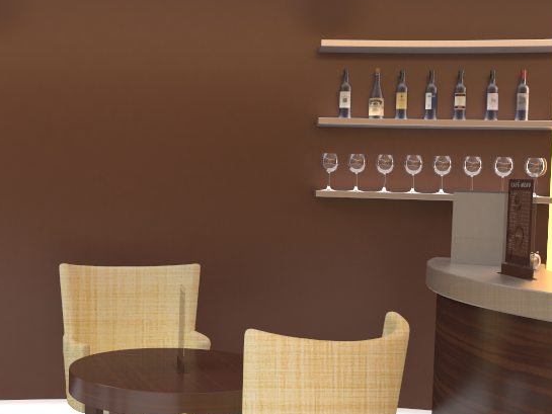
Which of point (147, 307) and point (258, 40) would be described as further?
point (258, 40)

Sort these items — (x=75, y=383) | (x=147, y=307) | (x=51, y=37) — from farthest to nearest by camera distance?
(x=51, y=37)
(x=147, y=307)
(x=75, y=383)

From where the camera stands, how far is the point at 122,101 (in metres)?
5.35

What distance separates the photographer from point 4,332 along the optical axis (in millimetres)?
5213

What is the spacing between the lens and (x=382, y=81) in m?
5.49

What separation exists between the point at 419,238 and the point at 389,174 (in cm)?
42

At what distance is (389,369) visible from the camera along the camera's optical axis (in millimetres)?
2793

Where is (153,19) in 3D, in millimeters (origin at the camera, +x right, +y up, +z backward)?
(-736, 1124, -5369)

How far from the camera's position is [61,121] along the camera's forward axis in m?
5.26

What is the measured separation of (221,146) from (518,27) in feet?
6.08

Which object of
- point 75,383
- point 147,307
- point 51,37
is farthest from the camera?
point 51,37

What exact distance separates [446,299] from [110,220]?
2259 millimetres

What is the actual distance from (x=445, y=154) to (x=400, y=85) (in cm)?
50

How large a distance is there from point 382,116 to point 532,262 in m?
1.95

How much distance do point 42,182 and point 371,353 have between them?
309cm

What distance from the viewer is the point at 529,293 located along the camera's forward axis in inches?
128

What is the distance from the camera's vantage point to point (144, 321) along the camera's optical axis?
15.3ft

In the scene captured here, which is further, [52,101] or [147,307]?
[52,101]

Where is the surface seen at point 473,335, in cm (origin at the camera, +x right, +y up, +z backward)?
(77, -51, -362)

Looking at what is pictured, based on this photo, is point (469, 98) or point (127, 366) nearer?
point (127, 366)

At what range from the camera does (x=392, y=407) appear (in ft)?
9.41

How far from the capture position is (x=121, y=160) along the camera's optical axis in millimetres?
5357

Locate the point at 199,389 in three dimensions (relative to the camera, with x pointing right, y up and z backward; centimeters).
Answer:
(-28, -67, -329)
